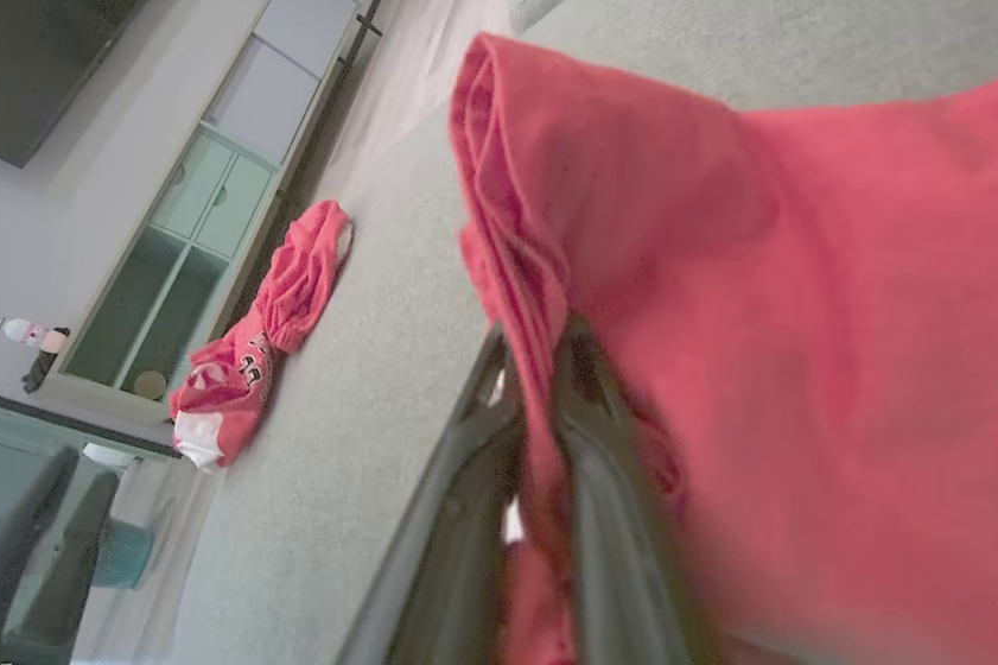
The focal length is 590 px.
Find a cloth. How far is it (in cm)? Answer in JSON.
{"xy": [218, 399], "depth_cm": 41.9}
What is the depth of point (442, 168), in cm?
38.0
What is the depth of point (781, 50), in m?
0.184
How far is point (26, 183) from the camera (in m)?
2.017
